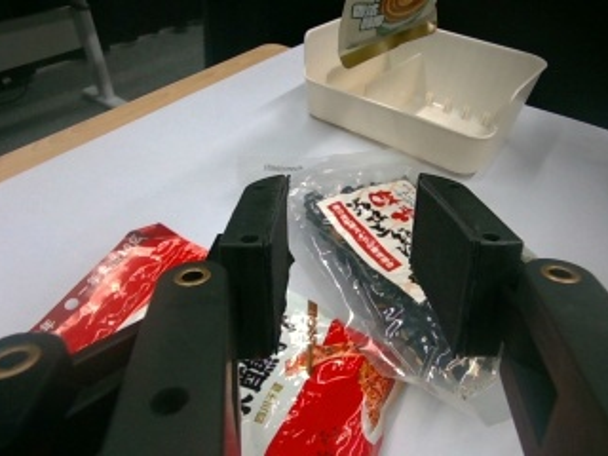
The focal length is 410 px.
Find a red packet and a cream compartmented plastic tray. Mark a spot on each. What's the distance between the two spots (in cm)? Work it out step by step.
Red packet: pixel (94, 310), depth ≈ 25.5 cm
Cream compartmented plastic tray: pixel (432, 99), depth ≈ 52.3 cm
Difference across the image ≈ 35.3 cm
Depth difference = 52.3 - 25.5 = 26.8 cm
Total distance = √(difference across the image² + depth difference²) = √(35.3² + 26.8²) = 44.3 cm
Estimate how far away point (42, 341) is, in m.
0.061
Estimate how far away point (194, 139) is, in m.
0.446
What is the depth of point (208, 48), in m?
1.523
